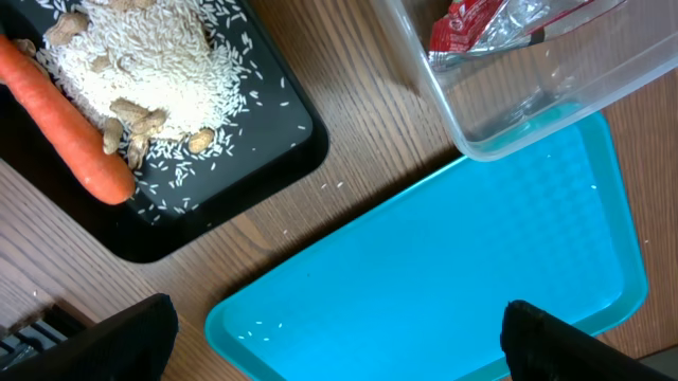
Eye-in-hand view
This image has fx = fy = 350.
Which way, and how far, should the hand shift sideways to be centered on the black tray at pixel (250, 174)? A rough figure will do. Write numbers in words. -> Left: seventy-three millimetres.
From the wrist camera, does the teal tray at pixel (377, 308) show up left or right of the gripper? -> Right.
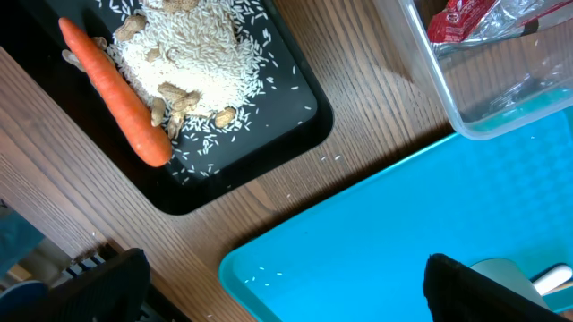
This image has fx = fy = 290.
Which way, and how far, should the hand shift sideways to be centered on the carrot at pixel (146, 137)? A rough figure will do. Write numbers in words. -> Left: one hundred twenty-four millimetres.
From the wrist camera, does the teal tray at pixel (470, 201) show up left or right of the gripper? -> Right.
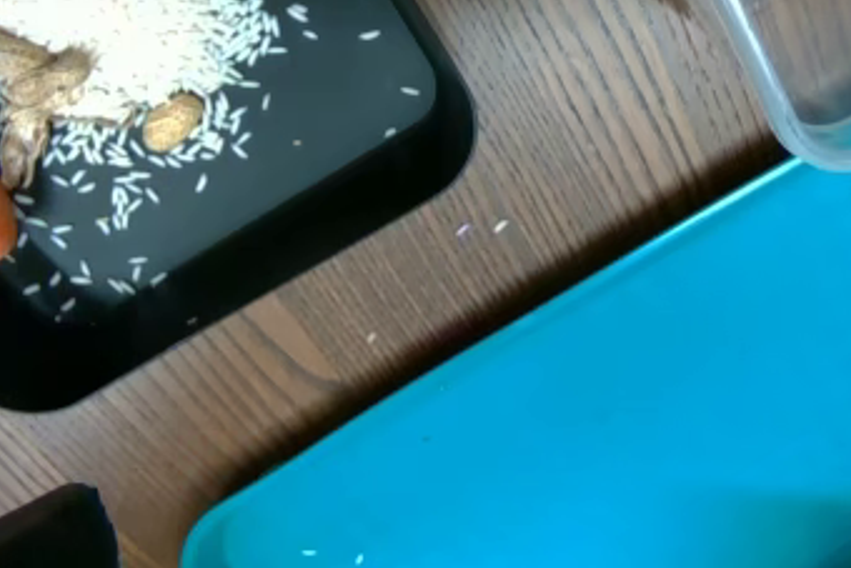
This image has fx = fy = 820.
Which way, and how far, should the hand shift sideways to be centered on the black tray at pixel (356, 143)? A rough figure will do. Write numbers in words. -> Left: forty-eight millimetres.
From the wrist camera, does the teal tray at pixel (589, 519) show up left or right of the gripper? -> Right.
